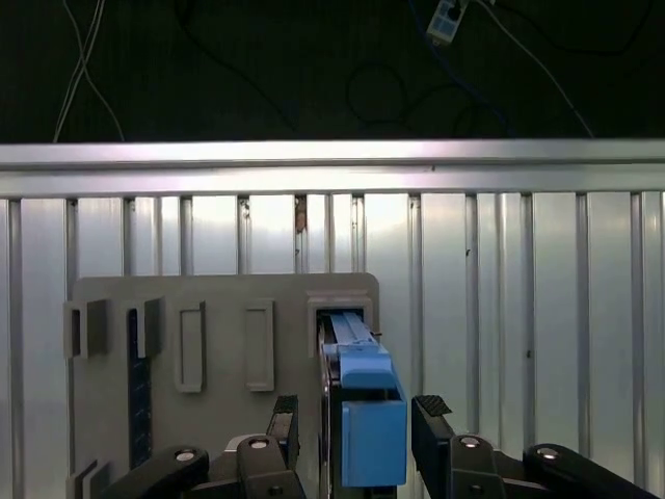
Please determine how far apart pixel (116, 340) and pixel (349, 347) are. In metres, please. I get 0.199 metres.
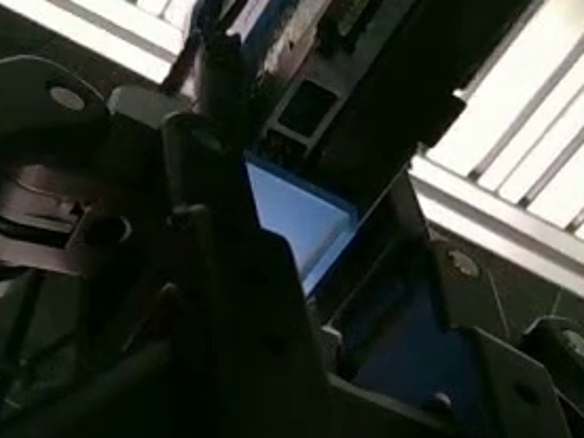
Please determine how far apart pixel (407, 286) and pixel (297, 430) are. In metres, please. I get 0.056 metres.
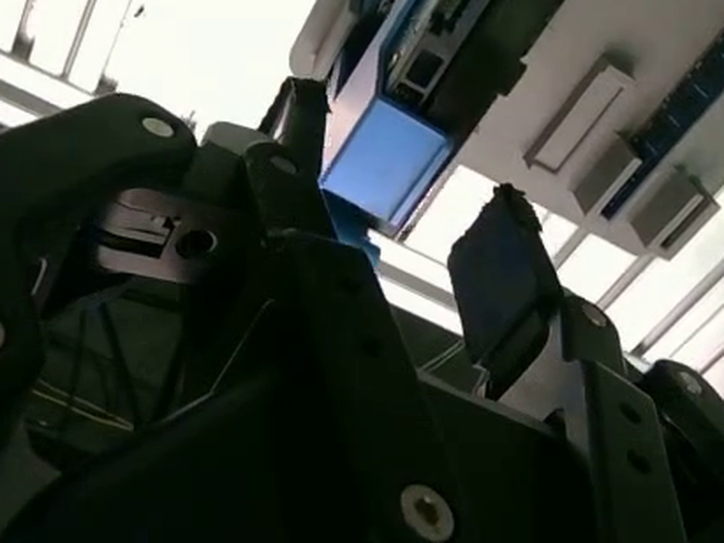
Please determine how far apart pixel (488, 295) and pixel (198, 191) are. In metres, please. I get 0.064 metres.
